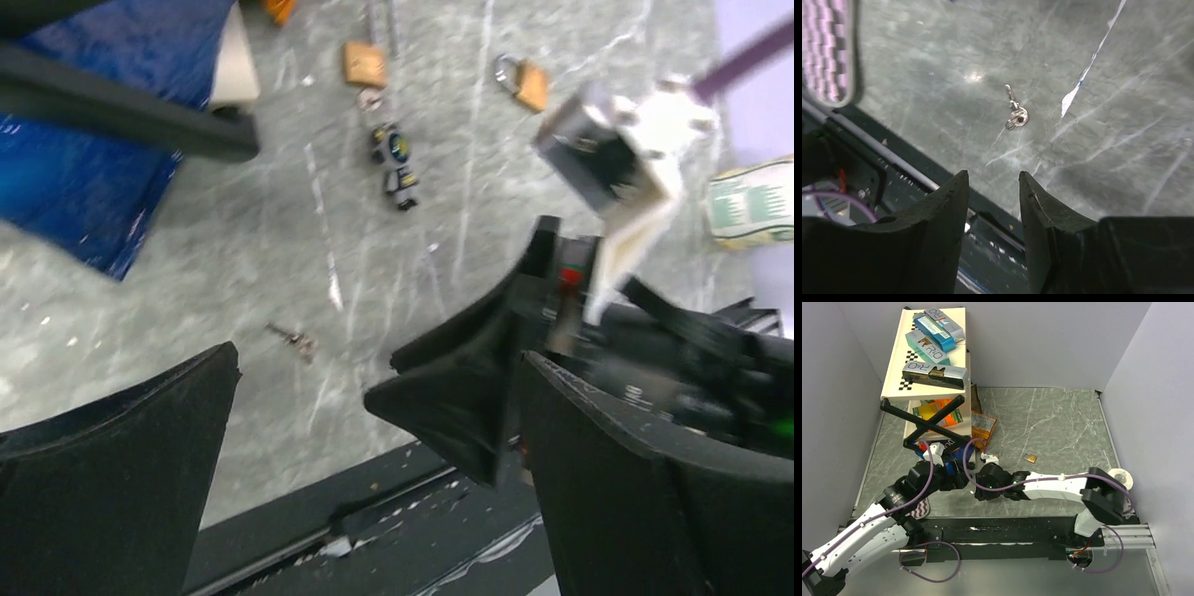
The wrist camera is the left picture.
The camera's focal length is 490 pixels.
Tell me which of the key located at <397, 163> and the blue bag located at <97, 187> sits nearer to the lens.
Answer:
blue bag
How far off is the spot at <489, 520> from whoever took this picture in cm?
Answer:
37.9
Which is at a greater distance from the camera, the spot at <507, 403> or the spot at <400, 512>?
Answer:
spot at <400, 512>
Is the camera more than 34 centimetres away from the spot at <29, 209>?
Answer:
No.
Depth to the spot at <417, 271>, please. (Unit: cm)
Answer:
35.6
